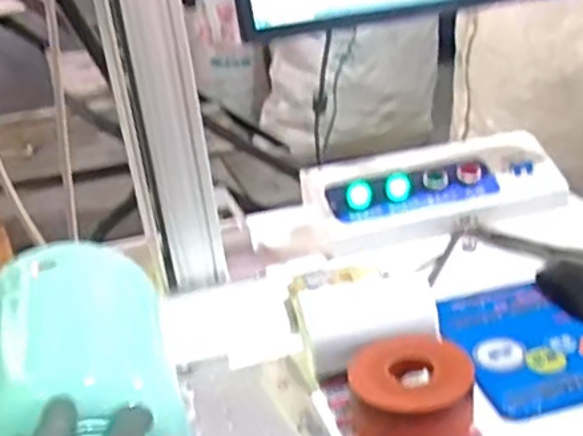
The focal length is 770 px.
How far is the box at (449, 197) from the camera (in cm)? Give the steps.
Endpoints: (312, 216), (558, 168)
Real size ≈ 31.4 cm
Size in the image = √((558 − 312)² + (216 − 168)²) = 251 px
Distance from the camera = focal length × real size ÷ size in the image = 770 × 31.4 ÷ 251 = 96.3 cm
